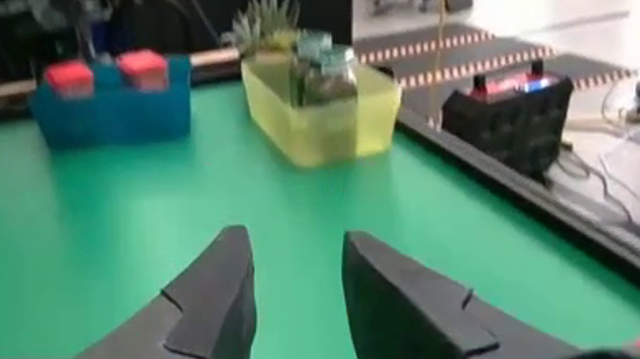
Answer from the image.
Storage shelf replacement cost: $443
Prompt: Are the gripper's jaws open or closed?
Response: Open

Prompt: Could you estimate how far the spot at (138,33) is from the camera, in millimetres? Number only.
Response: 1436

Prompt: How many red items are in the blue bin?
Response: Two

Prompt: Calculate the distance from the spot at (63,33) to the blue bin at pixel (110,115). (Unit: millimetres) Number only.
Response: 148

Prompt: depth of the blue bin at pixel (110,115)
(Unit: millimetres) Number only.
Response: 574

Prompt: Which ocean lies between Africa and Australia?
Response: The Indian Ocean lies between Africa and Australia.

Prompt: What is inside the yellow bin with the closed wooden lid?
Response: The yellow bin has no wooden lid; it's open at the top.

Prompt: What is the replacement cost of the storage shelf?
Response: $443

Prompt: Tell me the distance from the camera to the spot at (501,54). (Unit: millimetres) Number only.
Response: 3518

